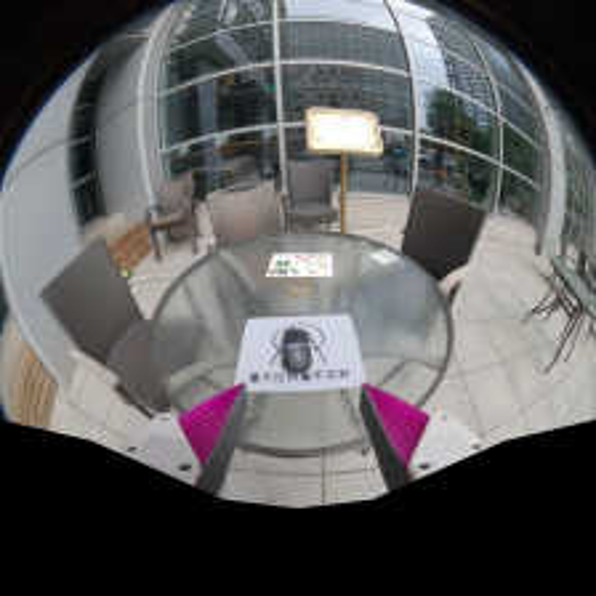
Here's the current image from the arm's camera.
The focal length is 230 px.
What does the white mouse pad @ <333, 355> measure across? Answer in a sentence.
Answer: The breadth of the white mouse pad @ <333, 355> is about 26cm.
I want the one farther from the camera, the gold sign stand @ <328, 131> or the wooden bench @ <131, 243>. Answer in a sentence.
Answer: Looking at the gold sign stand @ <328, 131> and the wooden bench @ <131, 243>, the one further back is the wooden bench.
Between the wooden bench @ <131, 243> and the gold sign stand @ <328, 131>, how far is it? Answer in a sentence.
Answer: The Euclidean distance from the gold sign stand @ <328, 131> to the wooden bench @ <131, 243> measures 286cm.
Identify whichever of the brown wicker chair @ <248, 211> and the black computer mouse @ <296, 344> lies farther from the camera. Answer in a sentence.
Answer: Checking the brown wicker chair @ <248, 211> against the black computer mouse @ <296, 344>, the farther from the camera turns out to be the brown wicker chair.
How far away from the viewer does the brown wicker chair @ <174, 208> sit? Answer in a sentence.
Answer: The estimated depth of the brown wicker chair @ <174, 208> from the camera is 269cm.
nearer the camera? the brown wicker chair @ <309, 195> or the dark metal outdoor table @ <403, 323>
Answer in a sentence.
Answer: Between the brown wicker chair @ <309, 195> and the dark metal outdoor table @ <403, 323>, the lens is nearest to the dark metal outdoor table.
